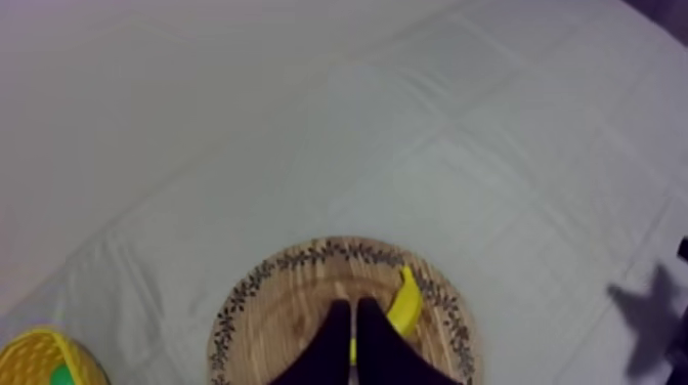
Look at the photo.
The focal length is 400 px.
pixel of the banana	(x=406, y=303)
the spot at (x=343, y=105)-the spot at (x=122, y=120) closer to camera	The spot at (x=122, y=120).
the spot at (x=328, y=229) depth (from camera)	542 mm.
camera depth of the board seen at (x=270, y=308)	481 mm.
